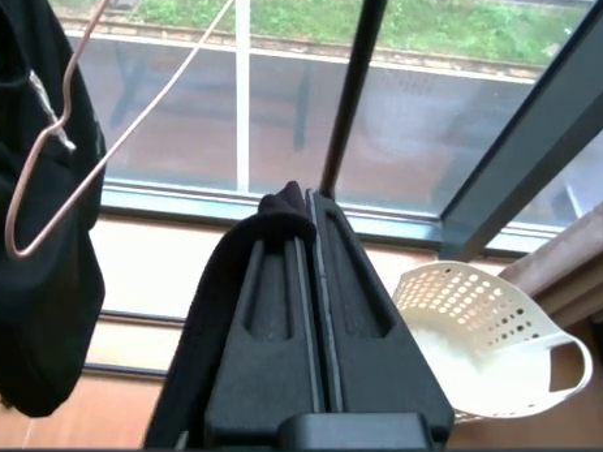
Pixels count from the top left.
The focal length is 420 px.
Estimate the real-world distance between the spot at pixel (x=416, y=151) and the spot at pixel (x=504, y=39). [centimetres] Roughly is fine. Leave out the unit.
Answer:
40
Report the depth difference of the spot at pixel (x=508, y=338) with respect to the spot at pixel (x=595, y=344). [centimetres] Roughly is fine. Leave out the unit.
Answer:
-25
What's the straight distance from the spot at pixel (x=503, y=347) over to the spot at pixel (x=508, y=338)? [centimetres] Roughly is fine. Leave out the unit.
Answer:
3
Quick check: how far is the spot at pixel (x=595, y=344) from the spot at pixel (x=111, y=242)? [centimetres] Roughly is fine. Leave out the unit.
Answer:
162
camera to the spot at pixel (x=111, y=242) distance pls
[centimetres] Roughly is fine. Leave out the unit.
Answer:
142
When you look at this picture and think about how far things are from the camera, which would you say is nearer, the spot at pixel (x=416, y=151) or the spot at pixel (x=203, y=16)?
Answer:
spot at pixel (x=203, y=16)
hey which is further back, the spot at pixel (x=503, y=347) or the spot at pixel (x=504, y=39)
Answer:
spot at pixel (x=503, y=347)
